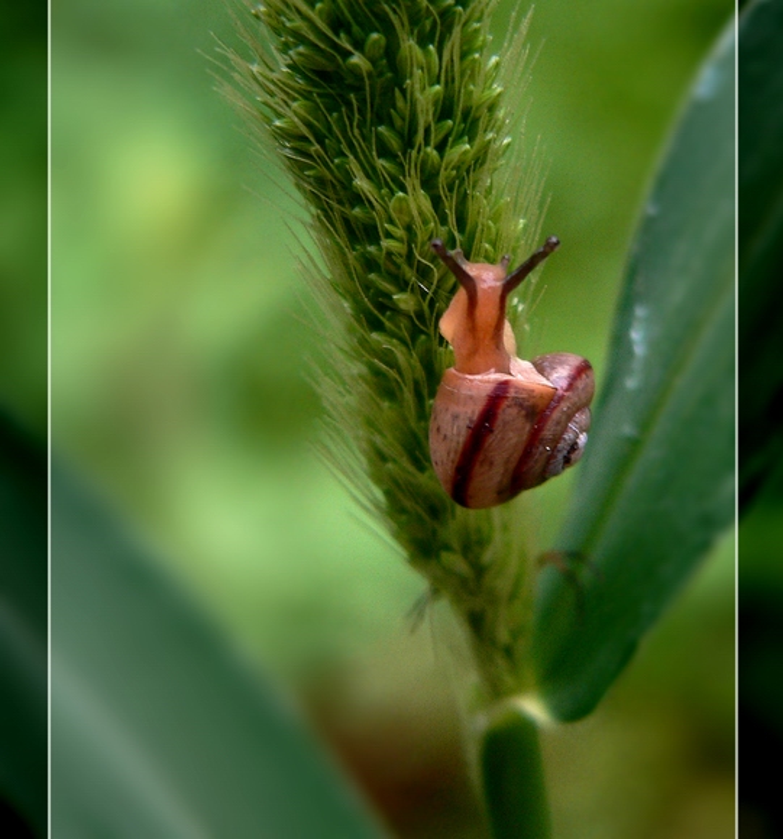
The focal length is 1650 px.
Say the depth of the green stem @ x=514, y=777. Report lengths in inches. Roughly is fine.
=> Looks like 5 inches.
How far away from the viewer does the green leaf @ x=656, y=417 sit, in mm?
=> The camera is 126 millimeters from the green leaf @ x=656, y=417.
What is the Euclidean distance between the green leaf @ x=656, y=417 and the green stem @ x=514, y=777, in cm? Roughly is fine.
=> Close to 3 centimeters.
